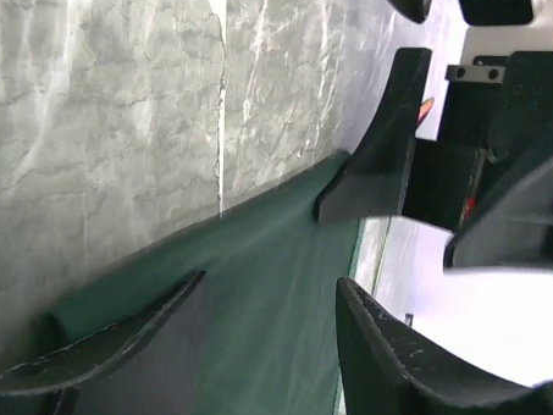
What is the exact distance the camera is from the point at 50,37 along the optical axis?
9.3 cm

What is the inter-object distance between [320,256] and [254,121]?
4.33 inches

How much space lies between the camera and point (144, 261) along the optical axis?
126 millimetres

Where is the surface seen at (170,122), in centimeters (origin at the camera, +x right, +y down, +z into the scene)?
(-2.8, -2.3, 13.0)

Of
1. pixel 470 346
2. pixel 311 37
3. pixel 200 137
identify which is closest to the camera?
pixel 200 137

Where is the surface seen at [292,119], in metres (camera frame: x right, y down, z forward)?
(0.007, -0.038, 0.206)

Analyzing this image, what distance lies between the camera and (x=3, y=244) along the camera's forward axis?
90 millimetres

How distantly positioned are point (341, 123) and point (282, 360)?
0.133 metres

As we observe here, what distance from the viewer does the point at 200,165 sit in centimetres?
14.7

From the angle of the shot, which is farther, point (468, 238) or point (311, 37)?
point (311, 37)

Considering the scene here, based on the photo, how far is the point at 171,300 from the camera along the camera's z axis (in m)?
0.118

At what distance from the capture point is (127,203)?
0.119 meters

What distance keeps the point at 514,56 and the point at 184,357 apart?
223 millimetres

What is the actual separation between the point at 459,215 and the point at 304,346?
11.4 cm

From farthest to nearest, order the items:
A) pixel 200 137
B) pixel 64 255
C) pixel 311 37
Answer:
1. pixel 311 37
2. pixel 200 137
3. pixel 64 255

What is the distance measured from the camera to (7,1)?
0.084 m

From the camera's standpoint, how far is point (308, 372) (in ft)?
0.913

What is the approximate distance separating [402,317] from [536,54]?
1.817ft

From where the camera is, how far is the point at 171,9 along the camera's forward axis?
0.406 feet

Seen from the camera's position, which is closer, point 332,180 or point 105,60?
point 105,60

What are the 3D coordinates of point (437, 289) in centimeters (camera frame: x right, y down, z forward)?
(27.4, 14.0, 80.1)

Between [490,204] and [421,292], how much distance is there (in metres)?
0.657

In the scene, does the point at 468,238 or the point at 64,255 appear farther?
the point at 468,238
